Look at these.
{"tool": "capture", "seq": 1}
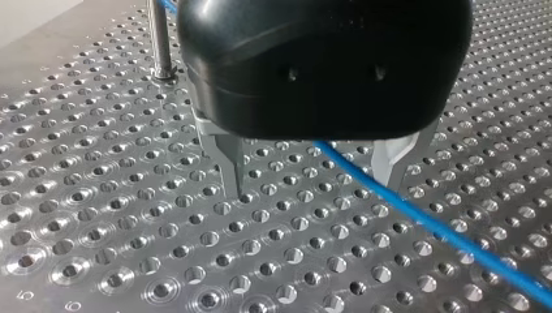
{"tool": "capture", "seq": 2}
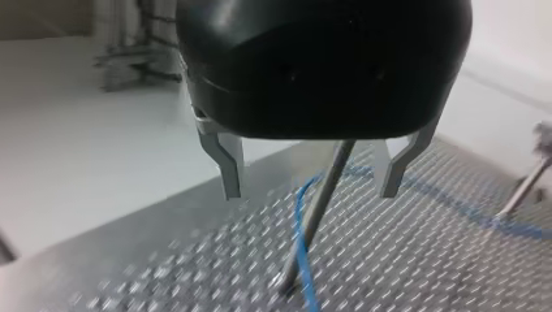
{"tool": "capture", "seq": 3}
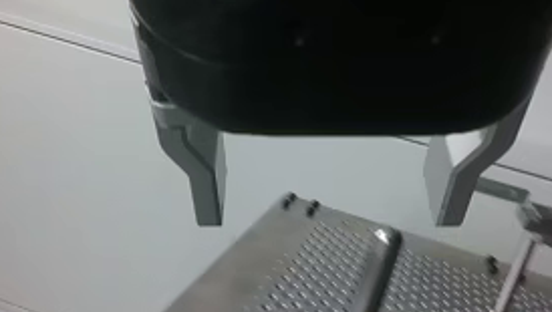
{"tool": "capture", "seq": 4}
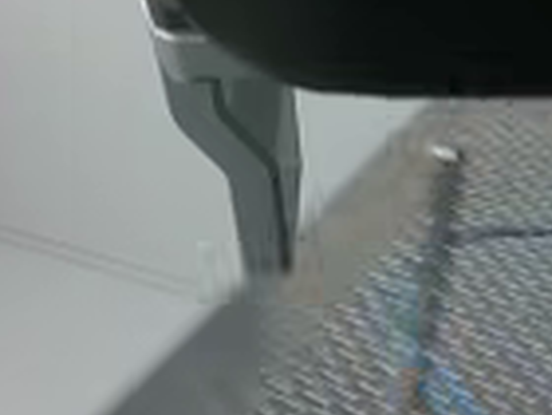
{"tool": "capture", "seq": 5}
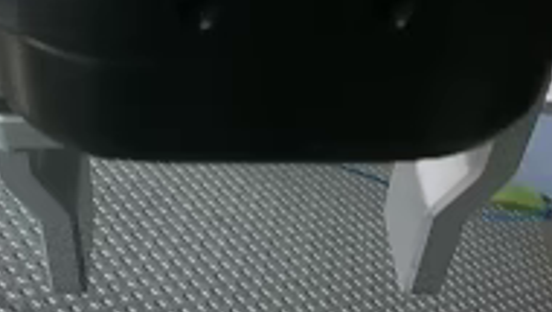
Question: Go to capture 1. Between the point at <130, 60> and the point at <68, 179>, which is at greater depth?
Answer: The point at <130, 60>, by depth.

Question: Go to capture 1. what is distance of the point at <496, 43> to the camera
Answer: It's roughly 399 mm from the lens.

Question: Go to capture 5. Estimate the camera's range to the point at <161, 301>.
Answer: Roughly 690 mm.

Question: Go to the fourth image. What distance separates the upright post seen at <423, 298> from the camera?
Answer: About 511 mm from the camera.

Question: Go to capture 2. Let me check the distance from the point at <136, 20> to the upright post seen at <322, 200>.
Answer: Somewhere around 1892 mm.

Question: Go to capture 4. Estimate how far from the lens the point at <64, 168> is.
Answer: It's roughly 1845 mm from the lens.

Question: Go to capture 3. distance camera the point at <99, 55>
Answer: I'd say 1293 mm.

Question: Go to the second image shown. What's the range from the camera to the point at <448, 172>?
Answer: Around 565 mm.

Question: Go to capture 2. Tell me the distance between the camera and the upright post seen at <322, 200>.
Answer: I'd estimate 262 mm.

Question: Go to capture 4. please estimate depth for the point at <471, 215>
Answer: That's 753 mm.

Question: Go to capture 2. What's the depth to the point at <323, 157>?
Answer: It's about 498 mm away.

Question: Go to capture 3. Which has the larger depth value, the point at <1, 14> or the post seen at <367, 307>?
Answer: That would be the point at <1, 14>.

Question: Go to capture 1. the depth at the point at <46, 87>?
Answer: Estimated at 270 mm.

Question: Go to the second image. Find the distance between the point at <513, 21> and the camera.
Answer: Somewhere near 974 mm.

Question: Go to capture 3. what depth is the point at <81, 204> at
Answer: Looks like 1379 mm.

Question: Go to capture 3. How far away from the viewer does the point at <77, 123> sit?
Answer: Somewhere near 1337 mm.

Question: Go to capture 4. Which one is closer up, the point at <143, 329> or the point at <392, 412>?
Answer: That's the point at <392, 412>.

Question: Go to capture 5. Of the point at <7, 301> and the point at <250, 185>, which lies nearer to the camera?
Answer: The point at <7, 301> is closer.

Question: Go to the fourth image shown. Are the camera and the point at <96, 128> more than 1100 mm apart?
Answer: Yes

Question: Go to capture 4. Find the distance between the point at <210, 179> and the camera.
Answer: It's roughly 1737 mm from the lens.

